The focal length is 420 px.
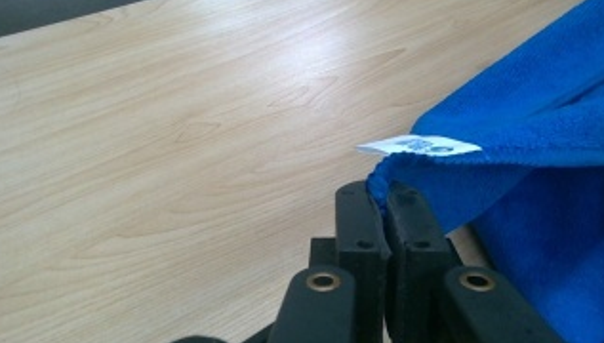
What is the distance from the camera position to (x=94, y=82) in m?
0.321

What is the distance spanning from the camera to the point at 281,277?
21.6 cm

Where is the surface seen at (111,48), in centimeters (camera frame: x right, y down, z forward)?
(-15.2, -9.8, 35.0)

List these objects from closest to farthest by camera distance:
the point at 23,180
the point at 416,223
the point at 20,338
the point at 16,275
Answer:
the point at 416,223 → the point at 20,338 → the point at 16,275 → the point at 23,180

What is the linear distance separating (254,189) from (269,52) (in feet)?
0.465

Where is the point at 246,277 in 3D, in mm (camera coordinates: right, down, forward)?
(-28, 55, 217)

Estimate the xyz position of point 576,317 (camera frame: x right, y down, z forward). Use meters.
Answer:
(0.129, 0.068, 0.180)

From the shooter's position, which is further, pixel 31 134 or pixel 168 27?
pixel 168 27

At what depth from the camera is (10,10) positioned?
1.485 m

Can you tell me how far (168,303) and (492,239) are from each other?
17.1 centimetres

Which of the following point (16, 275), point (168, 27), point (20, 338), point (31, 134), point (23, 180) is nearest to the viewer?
point (20, 338)

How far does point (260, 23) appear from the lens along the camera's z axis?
374 millimetres

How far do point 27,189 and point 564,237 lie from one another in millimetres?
302

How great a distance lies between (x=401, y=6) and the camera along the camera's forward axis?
397 millimetres

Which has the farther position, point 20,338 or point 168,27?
point 168,27

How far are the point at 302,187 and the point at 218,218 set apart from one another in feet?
0.173

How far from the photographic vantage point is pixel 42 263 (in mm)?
224

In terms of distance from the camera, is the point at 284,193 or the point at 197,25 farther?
the point at 197,25

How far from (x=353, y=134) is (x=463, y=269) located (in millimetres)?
219

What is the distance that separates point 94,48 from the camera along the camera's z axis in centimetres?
34.9

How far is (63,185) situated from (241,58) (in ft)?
0.525

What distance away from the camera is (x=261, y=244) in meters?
0.229

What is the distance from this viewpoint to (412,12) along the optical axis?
39.0cm
